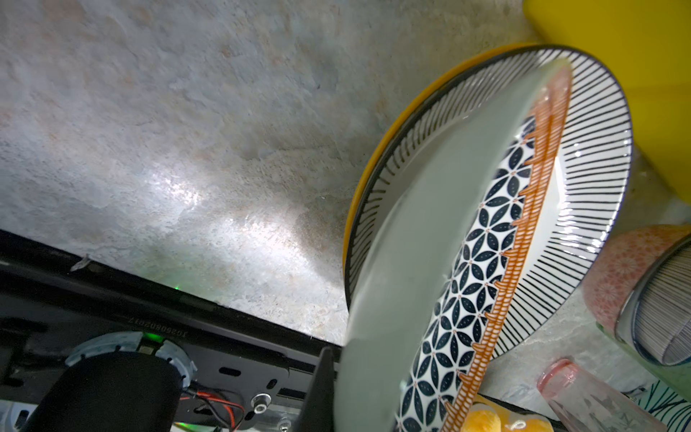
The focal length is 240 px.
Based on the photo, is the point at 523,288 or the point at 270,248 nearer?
the point at 270,248

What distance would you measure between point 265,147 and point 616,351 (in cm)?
58.5

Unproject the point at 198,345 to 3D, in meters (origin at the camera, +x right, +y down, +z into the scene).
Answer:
(-0.096, 0.077, 0.164)

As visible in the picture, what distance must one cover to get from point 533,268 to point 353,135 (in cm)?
18.2

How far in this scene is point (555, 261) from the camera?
0.639 feet

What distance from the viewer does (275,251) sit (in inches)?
6.43

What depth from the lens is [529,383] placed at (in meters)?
0.34

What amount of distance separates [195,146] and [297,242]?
0.08m

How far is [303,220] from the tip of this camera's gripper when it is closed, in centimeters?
8.8

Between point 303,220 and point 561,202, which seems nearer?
point 303,220

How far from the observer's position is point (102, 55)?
0.11m

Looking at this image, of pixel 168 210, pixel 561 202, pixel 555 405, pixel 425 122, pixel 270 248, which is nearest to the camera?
pixel 425 122

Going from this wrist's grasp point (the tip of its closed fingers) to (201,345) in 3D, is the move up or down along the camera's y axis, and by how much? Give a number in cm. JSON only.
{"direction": "down", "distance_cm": 2.7}

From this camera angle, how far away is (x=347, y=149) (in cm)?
15.2

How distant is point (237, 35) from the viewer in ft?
0.38

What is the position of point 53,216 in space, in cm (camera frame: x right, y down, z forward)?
(-14.5, -0.3, 12.3)

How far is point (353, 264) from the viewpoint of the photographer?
4.88 inches

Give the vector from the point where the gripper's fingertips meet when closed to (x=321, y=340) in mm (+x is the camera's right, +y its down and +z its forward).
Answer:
(-15, 42, 111)

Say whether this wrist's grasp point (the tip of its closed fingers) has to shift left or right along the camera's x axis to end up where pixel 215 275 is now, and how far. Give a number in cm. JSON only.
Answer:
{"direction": "left", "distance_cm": 8.1}

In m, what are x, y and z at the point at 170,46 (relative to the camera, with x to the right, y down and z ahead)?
(-0.078, -0.076, 0.112)

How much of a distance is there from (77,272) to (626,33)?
12.61 inches

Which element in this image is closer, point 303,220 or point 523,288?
point 303,220

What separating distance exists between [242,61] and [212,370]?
12.8 cm

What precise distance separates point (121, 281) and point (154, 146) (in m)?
0.08

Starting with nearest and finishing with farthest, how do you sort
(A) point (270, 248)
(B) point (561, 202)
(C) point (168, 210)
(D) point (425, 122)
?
(D) point (425, 122), (C) point (168, 210), (A) point (270, 248), (B) point (561, 202)

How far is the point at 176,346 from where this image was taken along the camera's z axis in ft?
0.52

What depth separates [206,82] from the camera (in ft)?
0.40
